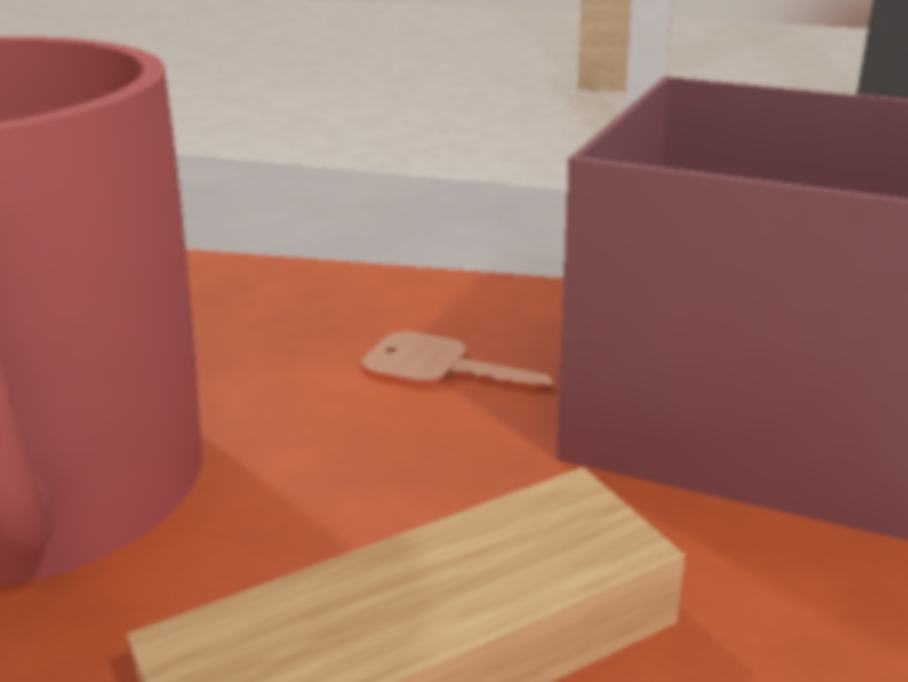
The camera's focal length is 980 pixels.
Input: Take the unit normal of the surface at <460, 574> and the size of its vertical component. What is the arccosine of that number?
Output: 0 deg
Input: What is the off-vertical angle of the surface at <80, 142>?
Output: 2 deg
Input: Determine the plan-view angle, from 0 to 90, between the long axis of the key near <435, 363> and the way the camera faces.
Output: 65 deg
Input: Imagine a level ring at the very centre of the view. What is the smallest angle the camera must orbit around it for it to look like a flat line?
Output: 28 deg
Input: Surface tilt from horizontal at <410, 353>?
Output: 0 deg
